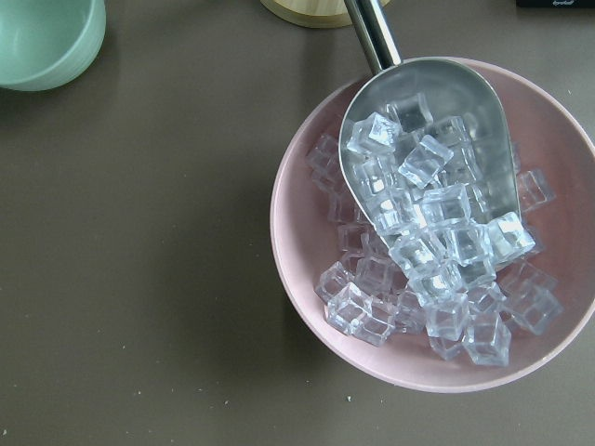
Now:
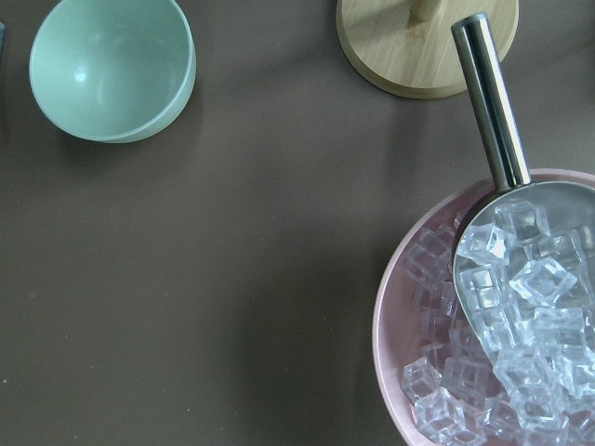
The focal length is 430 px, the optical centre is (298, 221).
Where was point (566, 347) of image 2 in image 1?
[454, 221]
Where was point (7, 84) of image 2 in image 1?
out of view
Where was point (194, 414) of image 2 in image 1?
[131, 351]
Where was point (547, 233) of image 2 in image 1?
[430, 119]
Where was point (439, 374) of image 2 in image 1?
[351, 276]
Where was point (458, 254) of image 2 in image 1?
[348, 149]
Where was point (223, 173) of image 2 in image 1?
[143, 116]
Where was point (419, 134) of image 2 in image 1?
[329, 61]
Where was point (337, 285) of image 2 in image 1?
[261, 212]
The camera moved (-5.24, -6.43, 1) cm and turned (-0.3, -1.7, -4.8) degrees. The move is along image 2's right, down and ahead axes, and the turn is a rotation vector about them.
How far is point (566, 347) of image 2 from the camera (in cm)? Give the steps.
In image 1: (454, 221)
Lens distortion: small
Without the rotation = (454, 221) rotated by (0.3, 1.7, 4.8) degrees = (468, 232)
Shift in y = 232 - 347 = -115 px
Pixels from centre = 232 - 221 = 11 px
Depth = (focal length * move down - pixels from centre * move ahead) / shift = (430 * (-6.43) - 11 * 1) / (-115) = (-2764.9 - 11) / (-115) = -2775.9 / (-115) = 24.1 cm
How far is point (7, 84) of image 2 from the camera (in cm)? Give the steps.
In image 1: out of view, so can't triangulate
Estimated depth ≈ 40.7 cm
